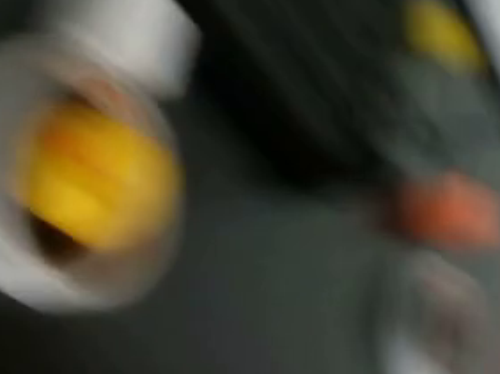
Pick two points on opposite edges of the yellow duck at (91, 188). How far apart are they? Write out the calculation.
Real size ≈ 5.0 cm
Endpoints: (63, 233), (132, 126)
Size in pixels = √((132 - 63)² + (233 - 126)²) = 127 px
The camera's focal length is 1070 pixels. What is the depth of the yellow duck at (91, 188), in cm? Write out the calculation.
Depth = focal length · real size / size in pixels = 1070 · 5.0 / 127 = 42.1 cm
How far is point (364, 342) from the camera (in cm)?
66.1
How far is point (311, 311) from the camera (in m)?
0.600
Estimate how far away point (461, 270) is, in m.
0.834
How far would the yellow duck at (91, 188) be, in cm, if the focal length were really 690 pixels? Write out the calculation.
Depth = focal length · real size / size in pixels = 690 · 5.0 / 127 = 27.2 cm
